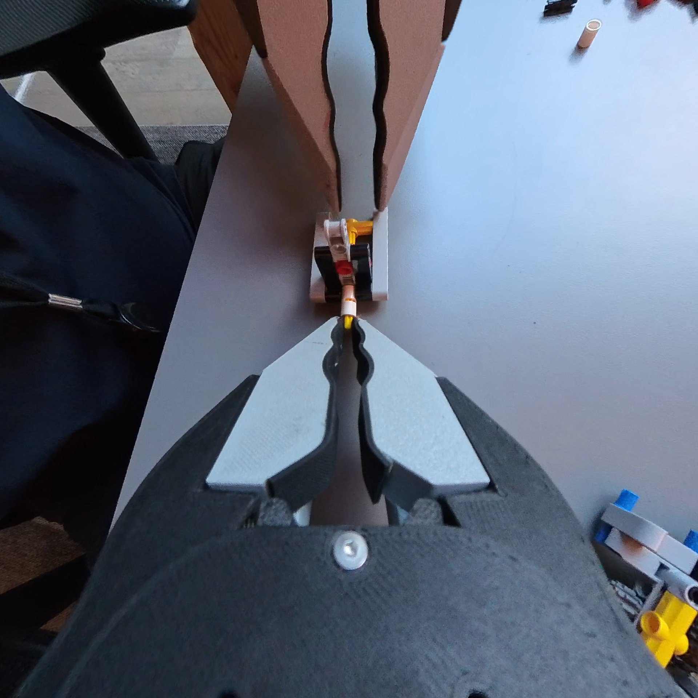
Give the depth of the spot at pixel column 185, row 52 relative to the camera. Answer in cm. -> 123.2
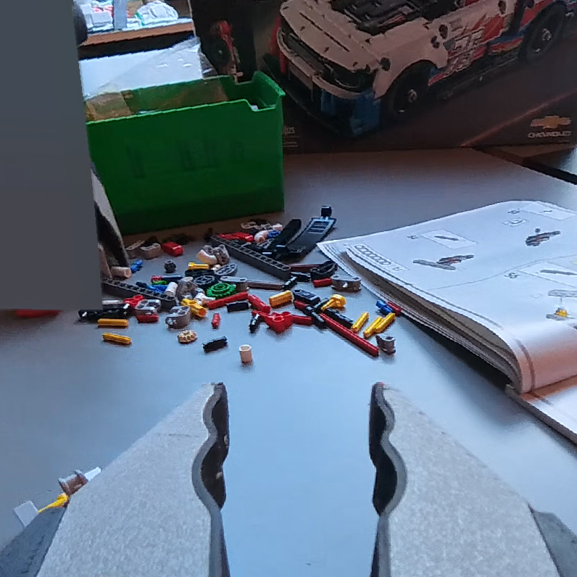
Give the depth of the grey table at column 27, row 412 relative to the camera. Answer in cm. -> 33.8
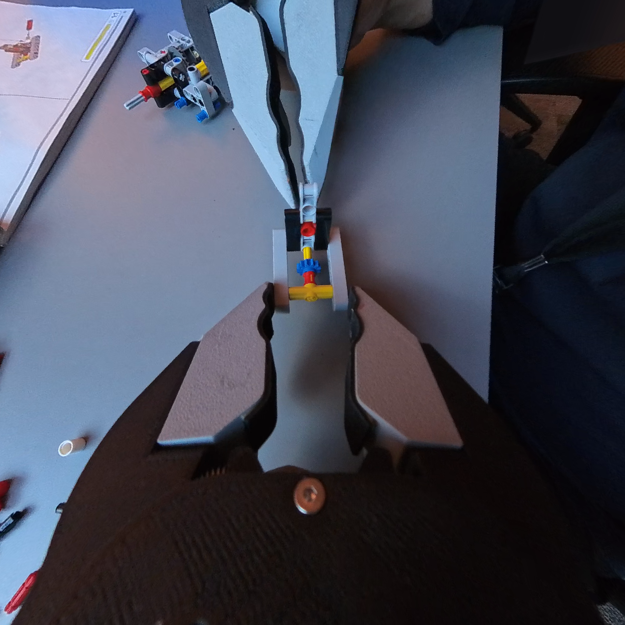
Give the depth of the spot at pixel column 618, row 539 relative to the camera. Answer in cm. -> 20.5
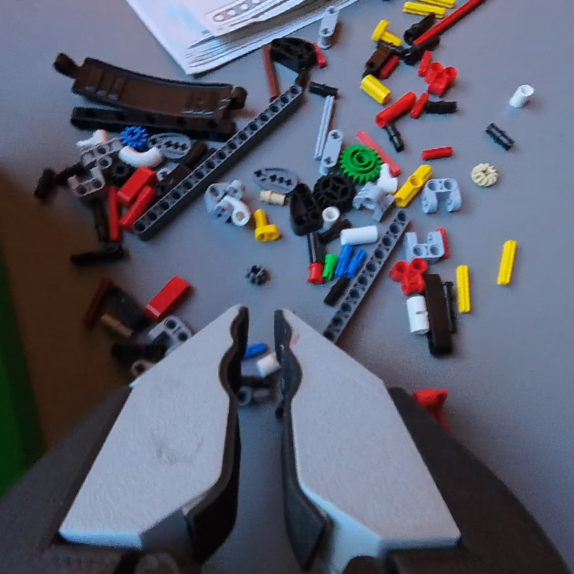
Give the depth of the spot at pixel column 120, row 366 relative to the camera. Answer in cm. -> 17.4
